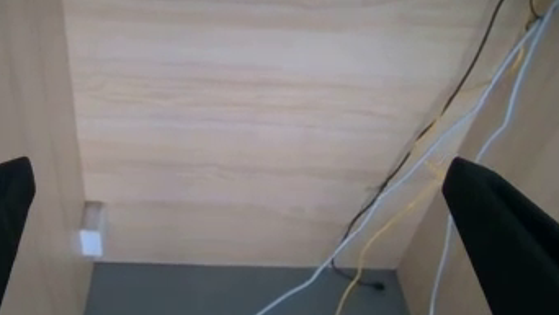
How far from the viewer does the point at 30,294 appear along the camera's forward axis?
72.7cm

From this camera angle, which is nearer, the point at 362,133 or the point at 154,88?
the point at 154,88

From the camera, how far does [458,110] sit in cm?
108.1

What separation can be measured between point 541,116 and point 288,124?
0.408 metres

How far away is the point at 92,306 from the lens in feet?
3.832

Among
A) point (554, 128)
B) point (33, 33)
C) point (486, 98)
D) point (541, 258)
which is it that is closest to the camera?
point (541, 258)

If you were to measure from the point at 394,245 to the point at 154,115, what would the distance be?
0.656 m

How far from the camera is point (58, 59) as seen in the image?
814mm

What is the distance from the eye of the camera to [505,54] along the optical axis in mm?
1011

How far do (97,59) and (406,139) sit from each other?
59.9cm

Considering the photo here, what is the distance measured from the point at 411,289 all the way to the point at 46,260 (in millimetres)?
833

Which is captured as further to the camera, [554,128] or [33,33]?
[554,128]

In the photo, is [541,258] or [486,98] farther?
[486,98]

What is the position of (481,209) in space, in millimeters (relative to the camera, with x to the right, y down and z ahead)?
(38, 11, 113)

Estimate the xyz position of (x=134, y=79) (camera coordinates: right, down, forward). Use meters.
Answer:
(-0.248, -0.130, 0.939)

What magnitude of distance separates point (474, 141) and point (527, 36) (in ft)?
0.708

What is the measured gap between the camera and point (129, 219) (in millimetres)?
1163

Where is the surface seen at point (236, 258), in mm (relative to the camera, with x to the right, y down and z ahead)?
(-104, 246, 1301)

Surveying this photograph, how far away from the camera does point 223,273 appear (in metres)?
1.291

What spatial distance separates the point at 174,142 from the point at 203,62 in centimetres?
18.1

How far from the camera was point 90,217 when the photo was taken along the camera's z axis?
1.067 metres

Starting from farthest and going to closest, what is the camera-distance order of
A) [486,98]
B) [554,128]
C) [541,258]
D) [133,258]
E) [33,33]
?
1. [133,258]
2. [486,98]
3. [554,128]
4. [33,33]
5. [541,258]

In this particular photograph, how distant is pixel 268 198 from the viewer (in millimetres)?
1180
